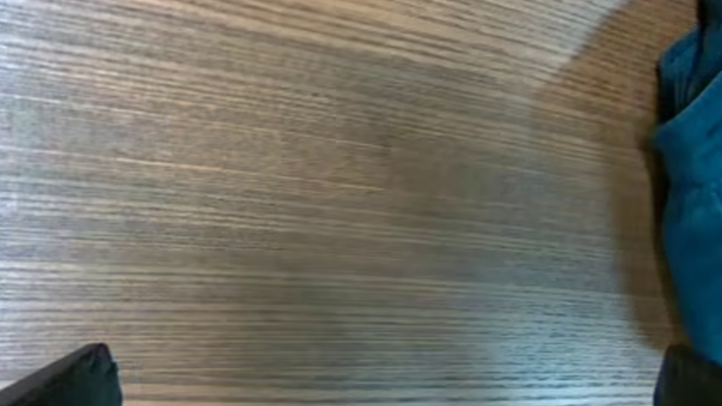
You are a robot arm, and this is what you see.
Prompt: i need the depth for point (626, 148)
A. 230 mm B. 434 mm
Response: A

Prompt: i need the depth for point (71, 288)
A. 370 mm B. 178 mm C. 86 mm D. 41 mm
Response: B

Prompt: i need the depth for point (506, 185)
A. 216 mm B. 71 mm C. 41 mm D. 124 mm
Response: A

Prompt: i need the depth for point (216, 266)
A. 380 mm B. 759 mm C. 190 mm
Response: C

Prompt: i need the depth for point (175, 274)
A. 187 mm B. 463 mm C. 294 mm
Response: A

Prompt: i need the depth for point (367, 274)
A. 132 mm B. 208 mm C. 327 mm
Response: B

